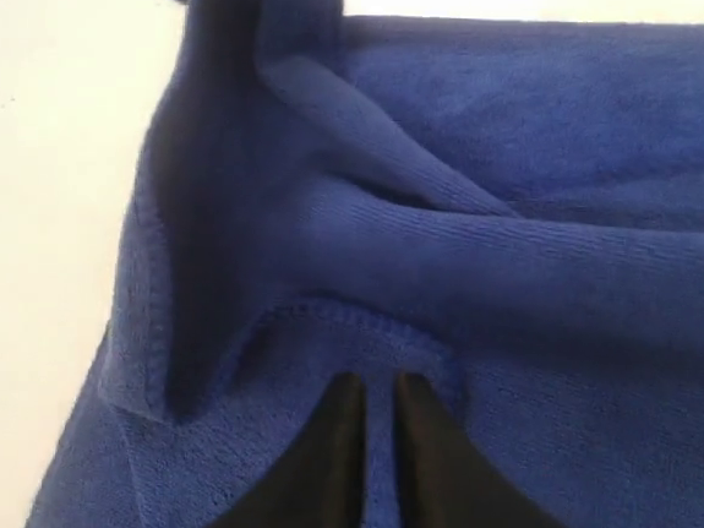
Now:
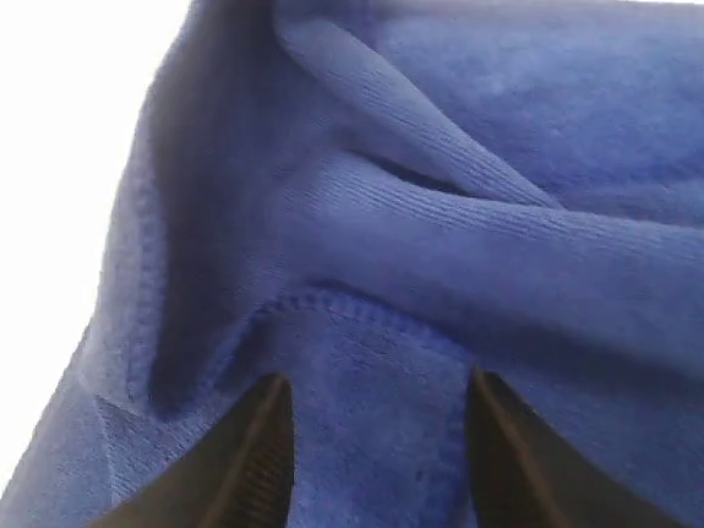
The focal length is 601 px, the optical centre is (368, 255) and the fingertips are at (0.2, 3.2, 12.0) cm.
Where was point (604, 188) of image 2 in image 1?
[555, 193]
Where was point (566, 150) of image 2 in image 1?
[521, 161]
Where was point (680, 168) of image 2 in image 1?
[619, 173]
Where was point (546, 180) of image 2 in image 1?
[505, 189]
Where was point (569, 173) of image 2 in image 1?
[525, 181]
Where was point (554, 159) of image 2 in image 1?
[510, 170]
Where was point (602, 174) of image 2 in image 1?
[554, 181]
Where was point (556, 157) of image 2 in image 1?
[512, 168]
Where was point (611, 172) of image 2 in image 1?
[561, 178]
